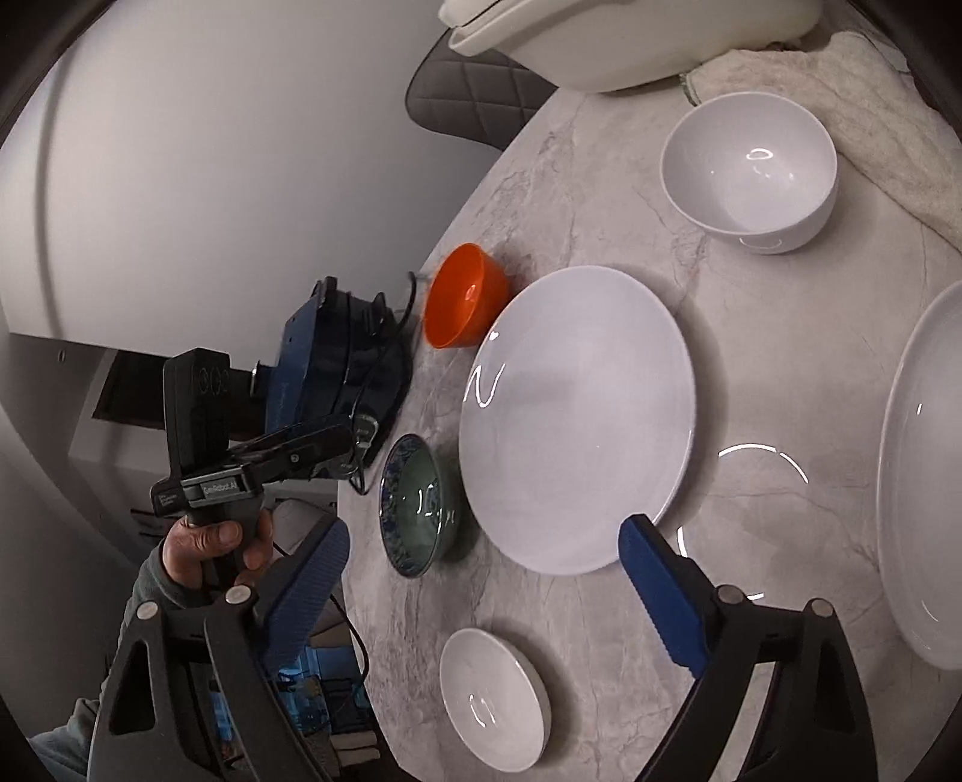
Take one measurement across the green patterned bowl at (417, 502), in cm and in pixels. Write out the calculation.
Physical size ≈ 15.4 cm
Opposite edges: (419, 435), (419, 577)
Size in pixels = 577 - 435 = 142 px
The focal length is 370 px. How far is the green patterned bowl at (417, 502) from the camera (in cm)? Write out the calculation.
Distance = focal length · physical size / size in pixels = 370 · 15.4 / 142 = 40.1 cm
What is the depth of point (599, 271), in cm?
26.9
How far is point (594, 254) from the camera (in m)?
0.277
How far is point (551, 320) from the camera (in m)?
0.311
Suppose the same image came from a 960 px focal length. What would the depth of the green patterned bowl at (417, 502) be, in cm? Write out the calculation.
Distance = focal length · physical size / size in pixels = 960 · 15.4 / 142 = 104.1 cm
